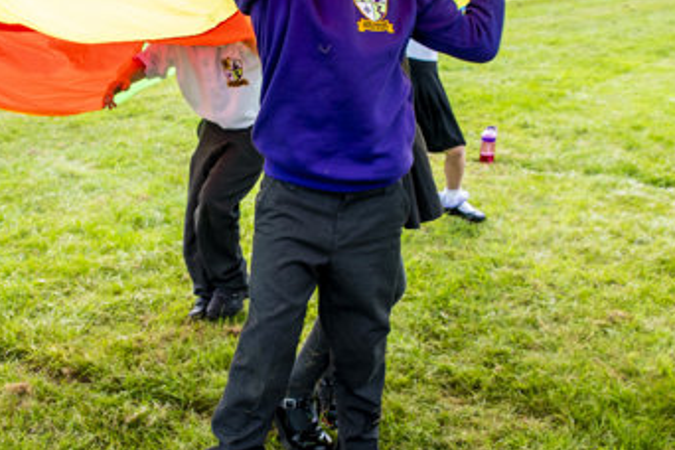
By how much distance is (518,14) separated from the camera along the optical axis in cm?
1647

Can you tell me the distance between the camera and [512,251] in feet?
15.7

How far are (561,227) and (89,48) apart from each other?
2.93m

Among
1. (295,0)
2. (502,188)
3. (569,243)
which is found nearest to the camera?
(295,0)

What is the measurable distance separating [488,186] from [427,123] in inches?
53.2

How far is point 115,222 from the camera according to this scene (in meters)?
5.00

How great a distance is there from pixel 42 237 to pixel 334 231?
282 centimetres

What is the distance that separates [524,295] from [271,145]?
7.27ft

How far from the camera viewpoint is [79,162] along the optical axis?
6.31 meters

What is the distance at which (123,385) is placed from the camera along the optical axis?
3267mm

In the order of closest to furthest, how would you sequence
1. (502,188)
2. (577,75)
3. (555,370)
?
(555,370) → (502,188) → (577,75)

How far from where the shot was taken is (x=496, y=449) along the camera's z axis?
2.98 meters

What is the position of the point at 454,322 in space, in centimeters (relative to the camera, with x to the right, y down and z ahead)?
(51, 43, 389)

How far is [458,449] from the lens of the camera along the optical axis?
2977 mm

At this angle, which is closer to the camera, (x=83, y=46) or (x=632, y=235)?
(x=83, y=46)

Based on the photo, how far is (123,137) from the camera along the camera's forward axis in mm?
7081

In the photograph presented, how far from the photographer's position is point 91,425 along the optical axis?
3.00 m

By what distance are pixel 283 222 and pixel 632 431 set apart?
1.54m

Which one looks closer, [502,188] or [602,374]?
[602,374]

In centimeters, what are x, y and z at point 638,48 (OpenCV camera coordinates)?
(412, -244, 1213)

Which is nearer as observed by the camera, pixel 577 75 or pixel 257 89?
pixel 257 89

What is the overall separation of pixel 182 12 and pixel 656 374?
2.29 meters

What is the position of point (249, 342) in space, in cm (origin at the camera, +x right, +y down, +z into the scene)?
(-25, 32, 242)
